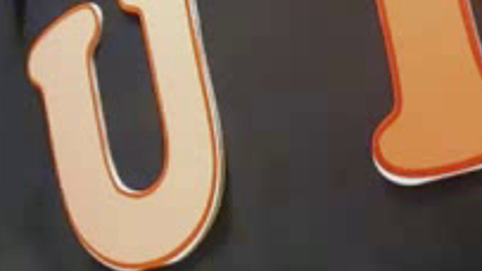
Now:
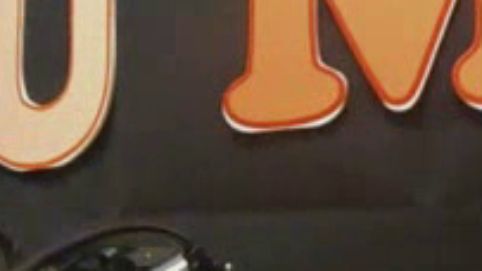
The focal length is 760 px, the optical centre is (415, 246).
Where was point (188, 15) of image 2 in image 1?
[299, 48]
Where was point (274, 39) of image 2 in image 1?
[422, 57]
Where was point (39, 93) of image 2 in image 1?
[135, 176]
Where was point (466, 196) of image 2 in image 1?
out of view
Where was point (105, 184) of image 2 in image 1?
out of view
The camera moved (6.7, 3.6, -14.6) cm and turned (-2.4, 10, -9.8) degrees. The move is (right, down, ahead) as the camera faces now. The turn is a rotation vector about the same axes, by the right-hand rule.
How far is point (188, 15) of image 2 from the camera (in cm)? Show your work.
Match in image 1: (299, 48)
Lens distortion: too large to triangulate
Depth ≈ 63.5 cm
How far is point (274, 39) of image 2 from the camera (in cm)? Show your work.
Match in image 1: (422, 57)
Lens distortion: too large to triangulate
Depth ≈ 60.3 cm
